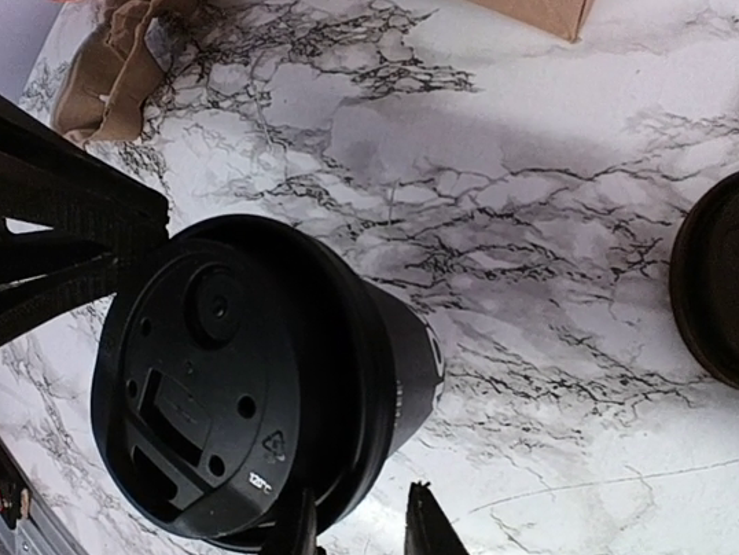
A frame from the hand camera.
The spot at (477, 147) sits 8 inches from the camera.
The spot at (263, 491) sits 3 inches from the camera.
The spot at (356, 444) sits 4 inches from the camera.
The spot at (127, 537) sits 11 inches from the camera.
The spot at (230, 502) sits 4 inches from the camera.
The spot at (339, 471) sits 4 inches from the camera.
